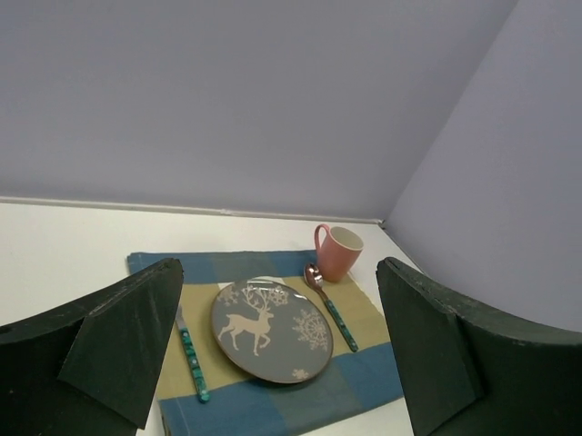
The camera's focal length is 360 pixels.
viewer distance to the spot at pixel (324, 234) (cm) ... 93
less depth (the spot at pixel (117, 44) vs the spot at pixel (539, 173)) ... spot at pixel (117, 44)
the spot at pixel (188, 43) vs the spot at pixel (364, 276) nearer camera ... spot at pixel (188, 43)
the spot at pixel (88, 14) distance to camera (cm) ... 53
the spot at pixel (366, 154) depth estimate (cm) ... 95
